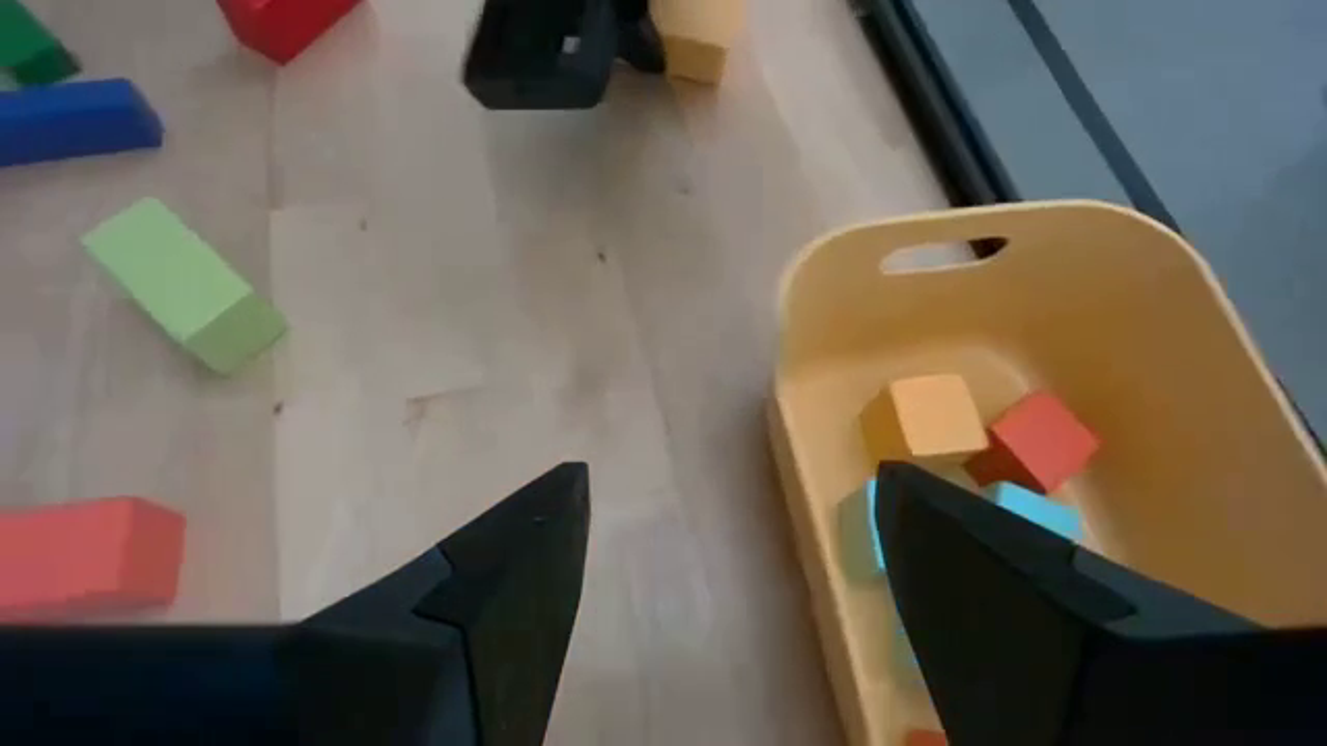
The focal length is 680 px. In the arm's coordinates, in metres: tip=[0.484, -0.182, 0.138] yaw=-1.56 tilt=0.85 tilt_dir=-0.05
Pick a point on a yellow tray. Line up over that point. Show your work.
Yellow tray: at (1079, 272)
Going straight down, the gripper lands at: (670, 620)
Error right in the picture ≈ 0.141 m
Error up in the picture ≈ 0.111 m
Picture right, in the arm's axes = (cos(yaw), sin(yaw)) = (cos(-1.56), sin(-1.56)) = (0.011, -1.000)
Picture up, in the arm's axes = (-sin(yaw), cos(yaw)) = (1.000, 0.011)
Move = error right × picture right + error up × picture up = 0.141 × (0.011, -1.000) + 0.111 × (1.000, 0.011) = (0.113, -0.140) m
Goal = tip + move = (0.484, -0.182) + (0.113, -0.140) = (0.597, -0.322) m
Distance to move = √(0.113² + (-0.140)²) = 0.180 m
Lined up already (within 0.02 m)? 0.180 ≥ 0.02, so no
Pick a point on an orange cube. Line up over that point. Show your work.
Orange cube: at (927, 417)
Going straight down, the gripper lands at: (670, 620)
Error right in the picture ≈ 0.088 m
Error up in the picture ≈ 0.064 m
Picture right, in the arm's axes = (cos(yaw), sin(yaw)) = (cos(-1.56), sin(-1.56)) = (0.011, -1.000)
Picture up, in the arm's axes = (-sin(yaw), cos(yaw)) = (1.000, 0.011)
Move = error right × picture right + error up × picture up = 0.088 × (0.011, -1.000) + 0.064 × (1.000, 0.011) = (0.065, -0.087) m
Goal = tip + move = (0.484, -0.182) + (0.065, -0.087) = (0.549, -0.269) m
Distance to move = √(0.065² + (-0.087)²) = 0.109 m
Lined up already (within 0.02 m)? 0.109 ≥ 0.02, so no
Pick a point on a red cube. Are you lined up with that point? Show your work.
Red cube: at (1037, 440)
Going straight down, the gripper lands at: (670, 620)
Error right in the picture ≈ 0.127 m
Error up in the picture ≈ 0.058 m
Picture right, in the arm's axes = (cos(yaw), sin(yaw)) = (cos(-1.56), sin(-1.56)) = (0.011, -1.000)
Picture up, in the arm's axes = (-sin(yaw), cos(yaw)) = (1.000, 0.011)
Move = error right × picture right + error up × picture up = 0.127 × (0.011, -1.000) + 0.058 × (1.000, 0.011) = (0.059, -0.126) m
Goal = tip + move = (0.484, -0.182) + (0.059, -0.126) = (0.543, -0.308) m
Distance to move = √(0.059² + (-0.126)²) = 0.139 m
Lined up (within 0.02 m)? 0.139 ≥ 0.02, so no
